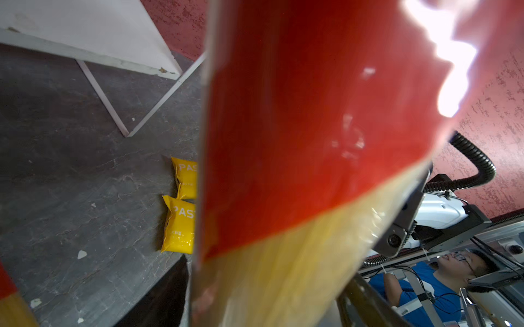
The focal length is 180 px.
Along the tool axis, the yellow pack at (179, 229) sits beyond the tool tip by 17.0 centimetres.
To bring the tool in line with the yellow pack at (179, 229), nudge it left.
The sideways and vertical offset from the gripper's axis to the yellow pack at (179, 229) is 13.3 centimetres to the left and 14.6 centimetres down.
